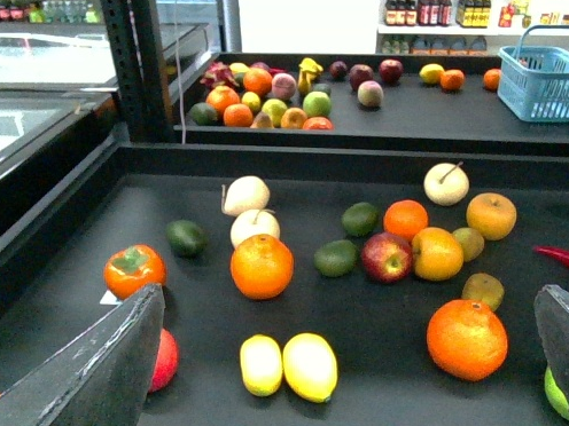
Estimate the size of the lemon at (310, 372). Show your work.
Real size ~ 8.0 cm
Edges: (310, 333), (310, 401)
Size in pixels = 401 - 333 = 68 px
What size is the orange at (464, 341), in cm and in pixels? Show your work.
Real size ~ 9.4 cm
Edges: (440, 367), (493, 313)
Size in pixels = sqrt((493 - 440)**2 + (367 - 313)**2) = 76 px
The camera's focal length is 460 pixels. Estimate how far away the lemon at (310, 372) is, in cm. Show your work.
Distance from the camera = focal length * real size / size in pixels = 460 * 8.0 / 68 = 54.1 cm
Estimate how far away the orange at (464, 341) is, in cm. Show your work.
Distance from the camera = focal length * real size / size in pixels = 460 * 9.4 / 76 = 56.9 cm
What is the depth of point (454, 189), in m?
0.908
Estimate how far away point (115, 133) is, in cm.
108.2
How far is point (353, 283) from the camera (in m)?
0.736
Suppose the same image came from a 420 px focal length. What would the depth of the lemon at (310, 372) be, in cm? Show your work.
Distance from the camera = focal length * real size / size in pixels = 420 * 8.0 / 68 = 49.4 cm
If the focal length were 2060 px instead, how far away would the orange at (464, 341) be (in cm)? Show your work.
Distance from the camera = focal length * real size / size in pixels = 2060 * 9.4 / 76 = 254.8 cm
